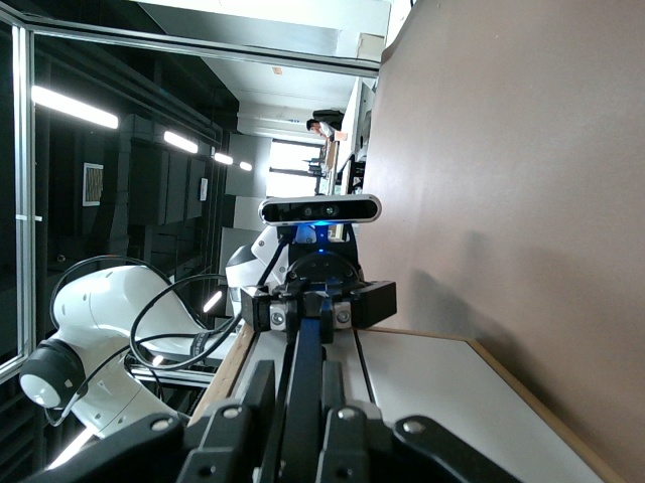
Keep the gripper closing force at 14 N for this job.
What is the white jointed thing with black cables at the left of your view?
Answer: A robot arm
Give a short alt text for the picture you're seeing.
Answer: White robot arm with mounted camera, seen sideways
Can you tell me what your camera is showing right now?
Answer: A sideways view of a room shows a white robot arm with black cables, a camera bar mounted on a black gripper, a white tabletop, and a person seated in the background.
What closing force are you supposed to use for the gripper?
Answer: 14 N
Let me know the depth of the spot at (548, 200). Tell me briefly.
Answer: The spot at (548, 200) sits 0.269 m from the camera.
